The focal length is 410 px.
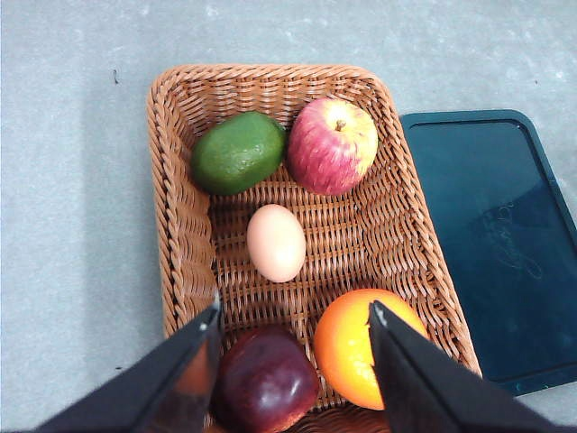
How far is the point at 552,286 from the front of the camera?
38.4 cm

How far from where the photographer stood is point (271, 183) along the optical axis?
0.356 m

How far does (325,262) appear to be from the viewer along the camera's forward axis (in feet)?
1.118

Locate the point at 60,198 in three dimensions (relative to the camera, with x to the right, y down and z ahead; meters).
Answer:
(-0.190, -0.013, 0.327)

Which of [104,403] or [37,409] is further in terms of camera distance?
[37,409]

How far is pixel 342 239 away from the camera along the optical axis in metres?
0.351

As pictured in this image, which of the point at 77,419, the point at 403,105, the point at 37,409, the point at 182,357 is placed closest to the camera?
the point at 77,419

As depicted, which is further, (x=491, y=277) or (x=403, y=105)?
(x=403, y=105)

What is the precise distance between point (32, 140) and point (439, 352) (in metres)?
0.364

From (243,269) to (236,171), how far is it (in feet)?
0.255

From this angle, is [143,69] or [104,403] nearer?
[104,403]

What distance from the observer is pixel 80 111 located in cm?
35.8

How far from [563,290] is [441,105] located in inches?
8.62

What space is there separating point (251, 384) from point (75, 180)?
0.221 meters

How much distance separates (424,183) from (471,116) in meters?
0.106

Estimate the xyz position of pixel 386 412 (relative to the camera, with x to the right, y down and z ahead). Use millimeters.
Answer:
(23, 53, 110)

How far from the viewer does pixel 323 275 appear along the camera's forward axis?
1.100 ft

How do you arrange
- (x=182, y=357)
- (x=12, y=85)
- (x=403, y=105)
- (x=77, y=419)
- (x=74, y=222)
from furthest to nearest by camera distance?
(x=403, y=105), (x=12, y=85), (x=74, y=222), (x=182, y=357), (x=77, y=419)

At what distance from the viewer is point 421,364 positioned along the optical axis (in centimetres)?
8.8

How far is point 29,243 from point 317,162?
0.225 metres

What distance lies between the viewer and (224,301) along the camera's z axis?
0.313 meters

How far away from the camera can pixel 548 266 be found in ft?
1.283

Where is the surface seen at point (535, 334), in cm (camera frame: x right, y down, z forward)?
(20.7, 10.4, 36.2)
